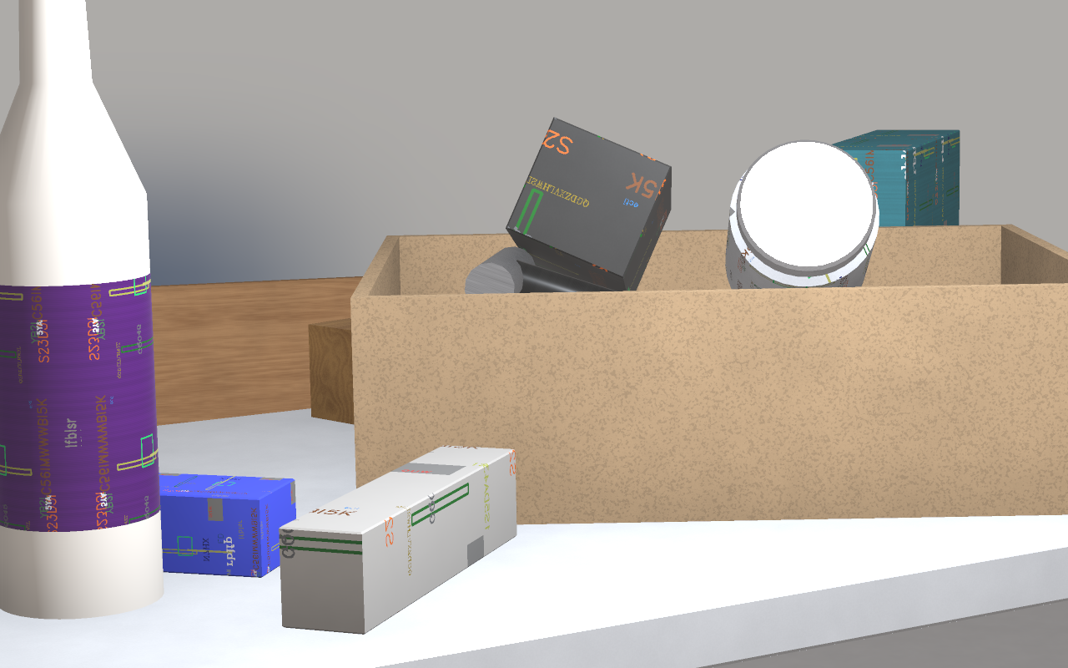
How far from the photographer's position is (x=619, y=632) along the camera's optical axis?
1.010m

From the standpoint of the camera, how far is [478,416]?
3.885ft

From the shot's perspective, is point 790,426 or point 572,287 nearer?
point 790,426

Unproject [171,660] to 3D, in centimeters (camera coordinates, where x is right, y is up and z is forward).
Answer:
(-15.2, -13.6, 96.2)

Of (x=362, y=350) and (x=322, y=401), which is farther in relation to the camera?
(x=322, y=401)

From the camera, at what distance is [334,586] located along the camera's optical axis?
99.5 centimetres

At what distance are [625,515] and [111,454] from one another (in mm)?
292

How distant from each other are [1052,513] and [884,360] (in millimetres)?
120

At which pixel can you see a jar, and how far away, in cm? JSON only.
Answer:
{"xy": [802, 220], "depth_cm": 128.0}

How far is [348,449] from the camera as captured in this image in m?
1.396

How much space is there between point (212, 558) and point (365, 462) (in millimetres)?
119

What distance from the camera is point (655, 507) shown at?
1191mm

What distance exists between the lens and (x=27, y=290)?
39.62 inches

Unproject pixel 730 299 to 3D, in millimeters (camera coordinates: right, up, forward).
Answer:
(100, 18, 1175)

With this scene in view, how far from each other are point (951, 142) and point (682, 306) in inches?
21.96

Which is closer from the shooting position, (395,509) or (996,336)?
(395,509)

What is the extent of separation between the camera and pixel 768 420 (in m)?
1.185

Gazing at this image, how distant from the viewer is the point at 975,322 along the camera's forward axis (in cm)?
117.7
